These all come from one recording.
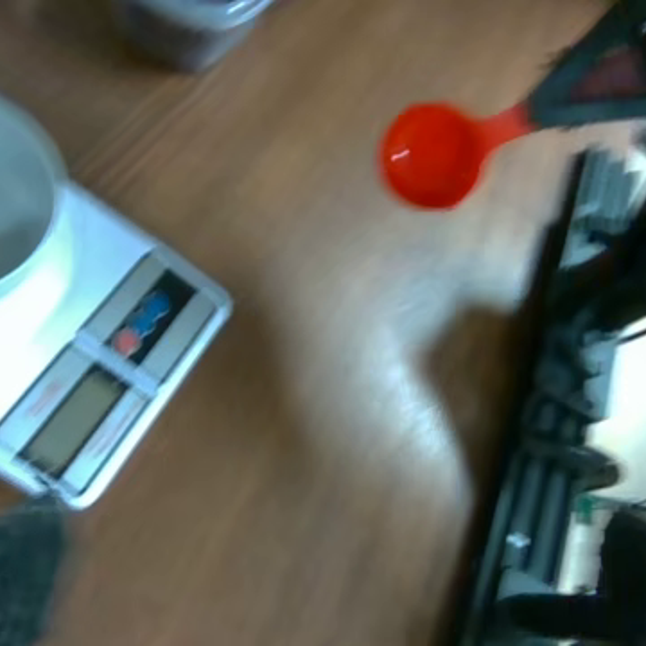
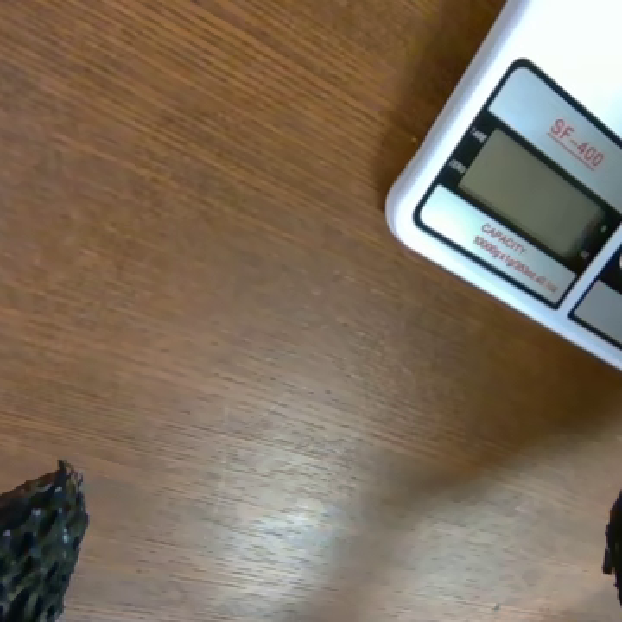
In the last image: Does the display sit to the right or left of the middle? right
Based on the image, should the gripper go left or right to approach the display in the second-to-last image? left
